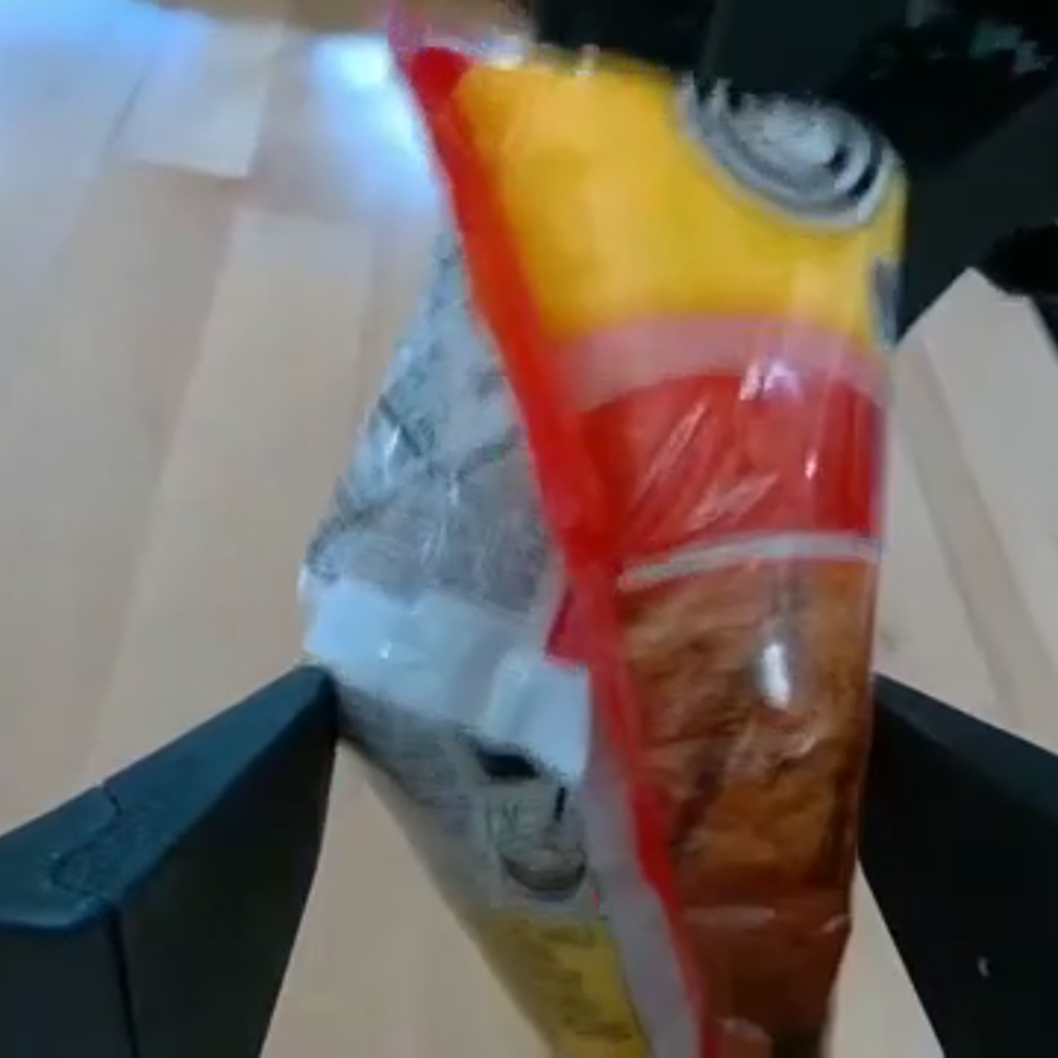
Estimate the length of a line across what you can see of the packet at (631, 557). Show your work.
True size ≈ 5.5 cm
Endpoints: (325, 524), (874, 584)
Size in pixels = sqrt((874 - 325)^2 + (584 - 524)^2) = 552 px
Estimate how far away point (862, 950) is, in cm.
21.7
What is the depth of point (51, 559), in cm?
22.7
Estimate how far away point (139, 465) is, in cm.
25.0
